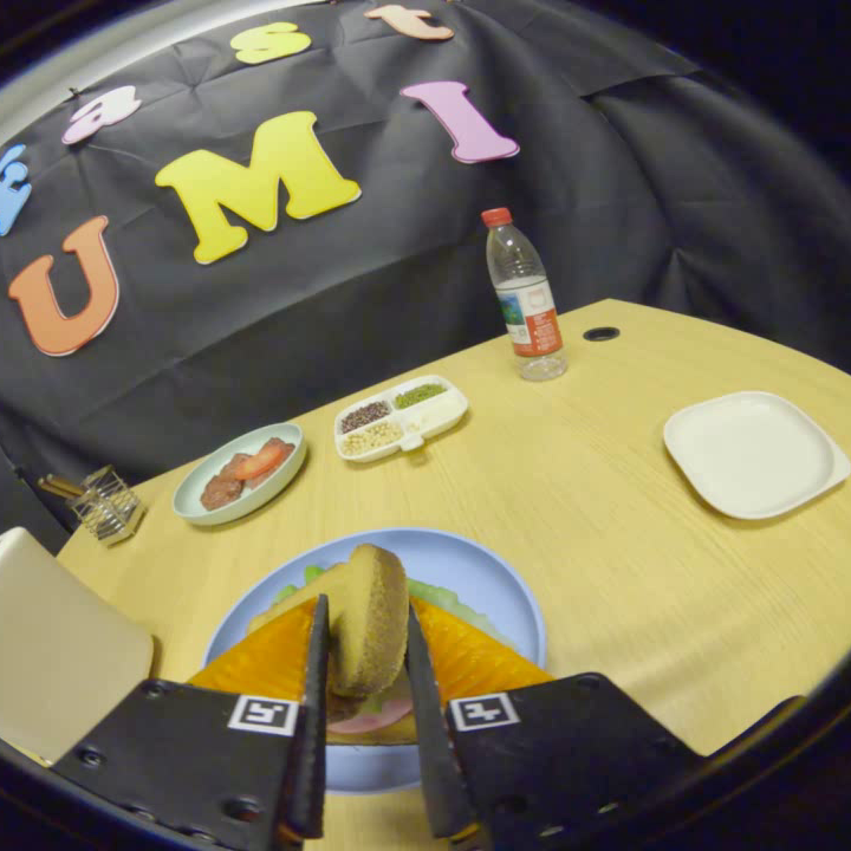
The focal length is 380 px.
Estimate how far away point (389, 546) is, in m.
0.253
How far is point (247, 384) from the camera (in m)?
0.734
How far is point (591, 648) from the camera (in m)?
0.141
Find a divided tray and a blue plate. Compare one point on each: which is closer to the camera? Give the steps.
Divided tray: at (401, 418), depth ~ 45.1 cm
Blue plate: at (487, 578), depth ~ 19.7 cm
Comparison: 19.7 < 45.1
Closer to the camera: blue plate
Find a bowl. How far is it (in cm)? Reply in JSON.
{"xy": [238, 475], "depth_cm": 47.2}
